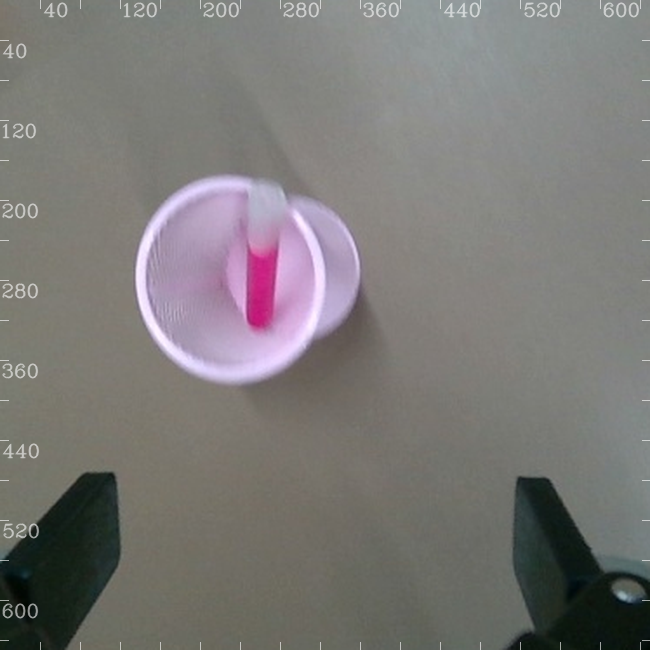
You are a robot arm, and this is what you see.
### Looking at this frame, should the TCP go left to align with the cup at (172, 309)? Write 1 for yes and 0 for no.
1

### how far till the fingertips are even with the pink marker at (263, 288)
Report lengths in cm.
I'd say 18.3 cm.

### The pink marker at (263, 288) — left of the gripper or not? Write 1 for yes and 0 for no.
1

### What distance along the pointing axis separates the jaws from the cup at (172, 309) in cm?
16.8 cm.

